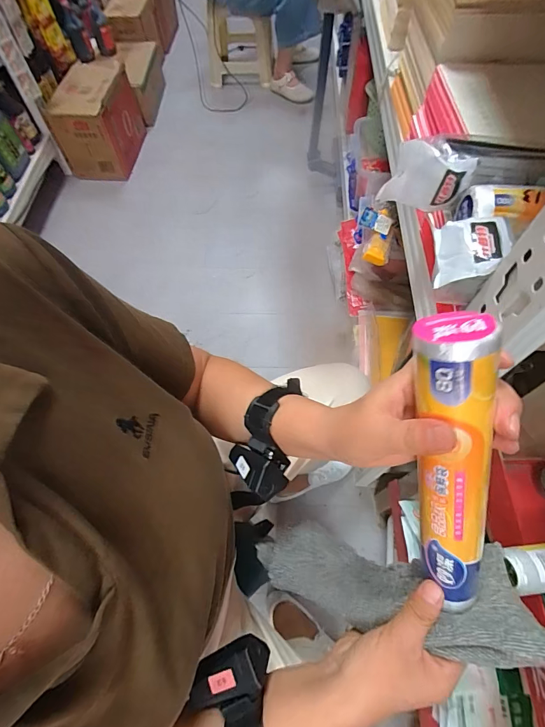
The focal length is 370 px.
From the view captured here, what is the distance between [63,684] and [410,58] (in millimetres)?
930

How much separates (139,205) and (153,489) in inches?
58.98

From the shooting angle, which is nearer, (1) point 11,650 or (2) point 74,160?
(1) point 11,650

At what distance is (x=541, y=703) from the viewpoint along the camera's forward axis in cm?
33.8

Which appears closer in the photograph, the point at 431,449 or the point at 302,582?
the point at 431,449

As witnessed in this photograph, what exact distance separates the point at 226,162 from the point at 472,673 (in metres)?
1.816

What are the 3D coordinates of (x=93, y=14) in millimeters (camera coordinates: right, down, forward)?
(-698, -1357, 1439)

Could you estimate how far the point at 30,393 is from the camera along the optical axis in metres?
0.199

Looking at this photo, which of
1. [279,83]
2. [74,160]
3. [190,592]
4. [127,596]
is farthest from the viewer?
[279,83]

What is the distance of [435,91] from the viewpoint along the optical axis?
20.80 inches

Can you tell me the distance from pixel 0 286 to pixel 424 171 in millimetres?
424

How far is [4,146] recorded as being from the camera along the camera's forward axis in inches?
44.30

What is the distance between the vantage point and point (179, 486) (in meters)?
0.288

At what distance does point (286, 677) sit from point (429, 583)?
145 mm

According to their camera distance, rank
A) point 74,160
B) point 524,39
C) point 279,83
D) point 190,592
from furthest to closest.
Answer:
point 279,83 > point 74,160 > point 524,39 > point 190,592

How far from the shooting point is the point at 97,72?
1.379 m

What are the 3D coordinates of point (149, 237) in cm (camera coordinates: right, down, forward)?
(-49.1, -50.3, 147.2)

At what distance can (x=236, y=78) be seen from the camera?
1718mm

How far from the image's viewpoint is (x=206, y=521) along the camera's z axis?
0.313 meters

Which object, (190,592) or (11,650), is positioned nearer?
(11,650)

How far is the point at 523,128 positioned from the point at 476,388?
1.900 feet

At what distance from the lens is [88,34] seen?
1476 millimetres

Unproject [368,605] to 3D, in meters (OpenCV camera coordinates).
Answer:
(0.083, 0.210, 0.322)
